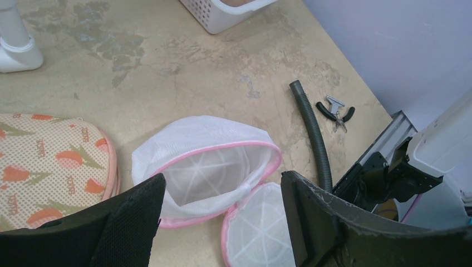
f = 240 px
side offset from the fingertips to the bag @ (59, 175): 8.1 in to the left
the white basket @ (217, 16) z distance from camera: 16.9 in
the bag @ (59, 175) distance along gripper axis: 2.9 in
lateral correction for the white basket: left
